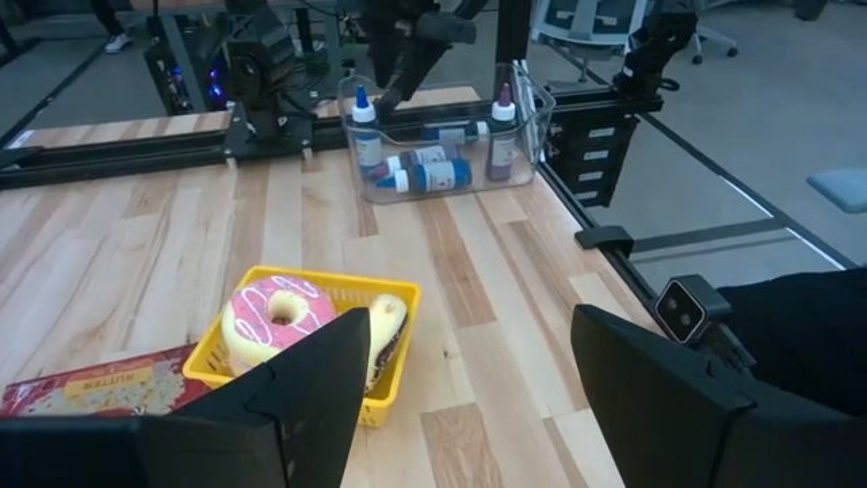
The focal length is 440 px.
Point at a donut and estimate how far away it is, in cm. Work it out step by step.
Pixel: (278, 309)
Endpoints: (225, 341), (316, 287)
Size in pixels = √((316 − 225)² + (341 − 287)²) = 106 px
True size ≈ 7.7 cm
Distance from the camera = focal length × true size / size in pixels = 440 × 7.7 / 106 = 32.0 cm
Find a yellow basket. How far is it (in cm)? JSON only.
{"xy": [354, 290], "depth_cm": 37.5}
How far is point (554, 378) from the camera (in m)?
0.37
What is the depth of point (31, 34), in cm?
411.8
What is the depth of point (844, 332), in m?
0.47
